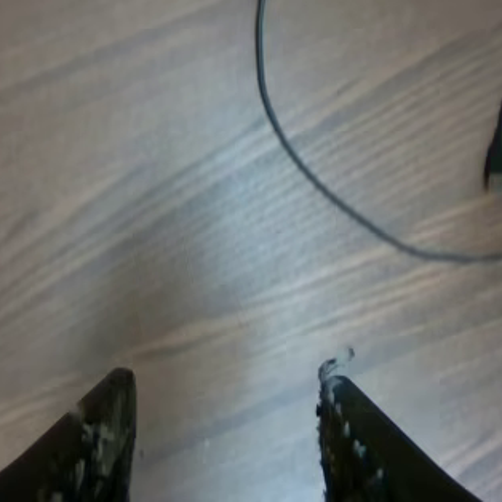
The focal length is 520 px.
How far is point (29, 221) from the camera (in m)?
0.372
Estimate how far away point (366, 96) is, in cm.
39.4
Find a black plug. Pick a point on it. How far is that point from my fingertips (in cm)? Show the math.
Where the fingertips would meet: at (232, 398), depth ~ 9.5 cm
Black plug: at (499, 151), depth ~ 39.2 cm
Ahead = object depth - fingertip depth = 39.2 - 9.5 = 29.7 cm
Right of the fingertips ~ 20.0 cm
Down from the fingertips ~ -8.2 cm
Straight-line distance = sqrt(ahead**2 + right**2 + down**2) = sqrt(29.7**2 + 20.0**2 + (-8.2)**2) = 36.7 cm
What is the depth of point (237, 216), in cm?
38.3
